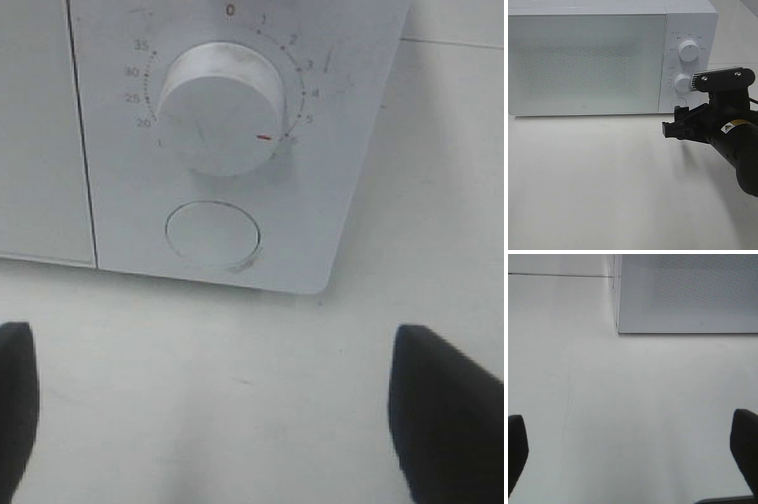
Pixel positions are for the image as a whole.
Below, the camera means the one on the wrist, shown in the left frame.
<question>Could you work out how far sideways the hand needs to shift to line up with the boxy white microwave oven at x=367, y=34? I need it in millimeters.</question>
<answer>About 44 millimeters to the right, I think.</answer>
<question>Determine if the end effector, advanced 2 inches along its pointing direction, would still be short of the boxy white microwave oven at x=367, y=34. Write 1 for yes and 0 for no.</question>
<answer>1</answer>
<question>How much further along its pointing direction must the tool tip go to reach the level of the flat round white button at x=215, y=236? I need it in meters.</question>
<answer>Approx. 0.119 meters.</answer>
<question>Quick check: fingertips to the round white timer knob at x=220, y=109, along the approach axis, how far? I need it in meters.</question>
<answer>I'd say 0.076 meters.</answer>
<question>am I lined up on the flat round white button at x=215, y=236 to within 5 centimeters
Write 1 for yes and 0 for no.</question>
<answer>1</answer>
